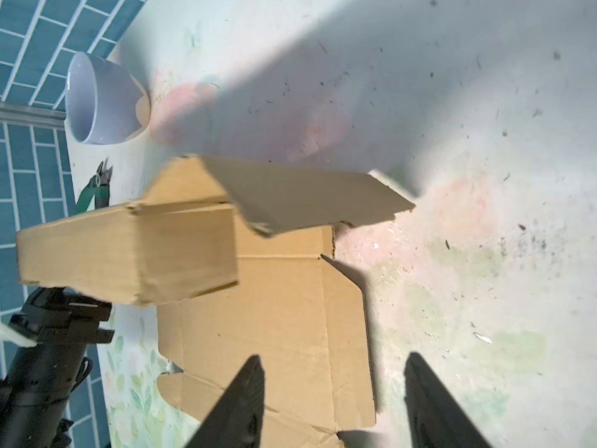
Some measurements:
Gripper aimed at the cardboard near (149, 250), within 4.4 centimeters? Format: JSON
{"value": false}
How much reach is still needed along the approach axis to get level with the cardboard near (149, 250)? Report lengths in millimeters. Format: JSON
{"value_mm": 56}
